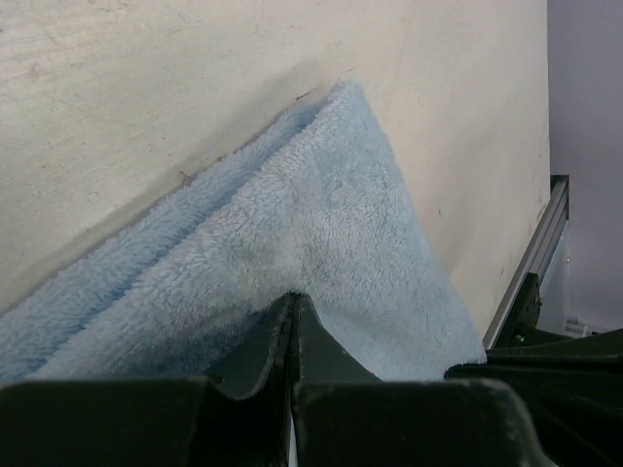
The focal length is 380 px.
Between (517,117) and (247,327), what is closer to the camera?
(247,327)

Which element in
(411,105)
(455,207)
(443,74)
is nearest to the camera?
(411,105)

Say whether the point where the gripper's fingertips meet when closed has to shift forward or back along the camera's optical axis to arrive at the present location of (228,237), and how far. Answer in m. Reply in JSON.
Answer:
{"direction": "back", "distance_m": 0.033}

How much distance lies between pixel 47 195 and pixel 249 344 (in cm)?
6.1

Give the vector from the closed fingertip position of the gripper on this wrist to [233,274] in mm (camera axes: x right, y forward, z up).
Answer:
(-18, -30, 13)

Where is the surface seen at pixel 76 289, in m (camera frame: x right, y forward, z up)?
(-0.061, 0.095, -0.013)

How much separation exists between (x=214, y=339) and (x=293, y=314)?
0.026 metres

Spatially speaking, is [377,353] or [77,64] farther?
[377,353]

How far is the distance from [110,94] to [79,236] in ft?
0.125

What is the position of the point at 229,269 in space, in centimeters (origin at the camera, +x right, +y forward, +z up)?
(-2.7, 11.7, -1.0)

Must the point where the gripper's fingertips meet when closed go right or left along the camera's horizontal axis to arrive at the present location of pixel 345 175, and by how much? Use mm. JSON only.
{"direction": "right", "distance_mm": 19}

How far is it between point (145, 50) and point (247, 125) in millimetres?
39

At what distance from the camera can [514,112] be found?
1.158 feet

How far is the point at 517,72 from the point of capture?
34.8 centimetres

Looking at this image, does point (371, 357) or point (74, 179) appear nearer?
point (74, 179)

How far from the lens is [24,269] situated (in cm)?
8.9

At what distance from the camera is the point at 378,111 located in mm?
190

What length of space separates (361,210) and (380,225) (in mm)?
12

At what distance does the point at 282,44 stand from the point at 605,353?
17.8 cm

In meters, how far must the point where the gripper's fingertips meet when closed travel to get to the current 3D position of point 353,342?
0.039

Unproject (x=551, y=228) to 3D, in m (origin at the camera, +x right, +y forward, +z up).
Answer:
(0.318, 0.512, 0.012)

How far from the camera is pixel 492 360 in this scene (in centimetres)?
18.2

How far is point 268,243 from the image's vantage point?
0.127 metres

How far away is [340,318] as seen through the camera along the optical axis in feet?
0.529

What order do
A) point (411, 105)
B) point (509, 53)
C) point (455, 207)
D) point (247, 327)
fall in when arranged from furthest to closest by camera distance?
point (509, 53) → point (455, 207) → point (411, 105) → point (247, 327)

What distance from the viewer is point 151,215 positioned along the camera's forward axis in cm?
10.9

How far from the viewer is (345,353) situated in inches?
3.47
